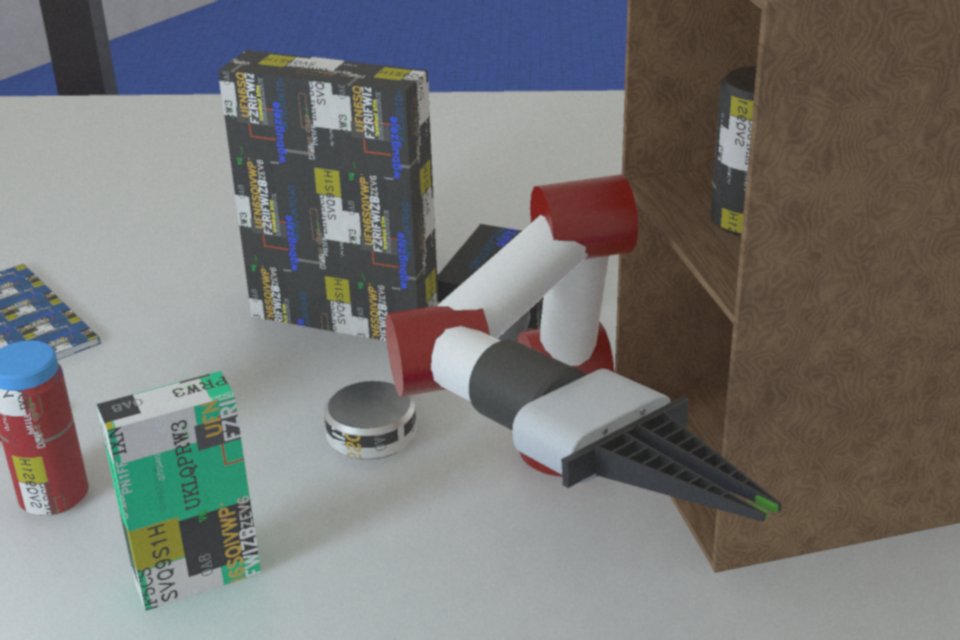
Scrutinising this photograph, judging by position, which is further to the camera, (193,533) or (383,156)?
(383,156)

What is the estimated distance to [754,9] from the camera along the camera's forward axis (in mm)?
1103

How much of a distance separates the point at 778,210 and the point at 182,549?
0.526 m

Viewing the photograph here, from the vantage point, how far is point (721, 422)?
124.7 cm

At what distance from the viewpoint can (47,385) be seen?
1.104 meters

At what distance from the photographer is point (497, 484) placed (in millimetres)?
1188

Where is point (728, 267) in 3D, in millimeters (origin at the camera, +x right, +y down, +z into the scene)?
(191, -40, 1023)

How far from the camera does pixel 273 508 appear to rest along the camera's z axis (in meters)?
1.167

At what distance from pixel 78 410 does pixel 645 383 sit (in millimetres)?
552

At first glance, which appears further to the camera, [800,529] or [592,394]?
[800,529]

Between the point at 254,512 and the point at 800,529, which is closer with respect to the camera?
the point at 800,529

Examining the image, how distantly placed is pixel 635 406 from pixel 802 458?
0.777 ft

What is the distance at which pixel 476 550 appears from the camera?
1114mm

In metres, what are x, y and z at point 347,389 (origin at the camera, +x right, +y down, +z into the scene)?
(-0.125, 0.066, 1.258)

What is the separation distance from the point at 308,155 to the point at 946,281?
2.031 feet

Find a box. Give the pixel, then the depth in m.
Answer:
(181,488), 1.021 m

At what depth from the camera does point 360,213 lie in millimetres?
1320

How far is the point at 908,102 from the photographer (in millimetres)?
898
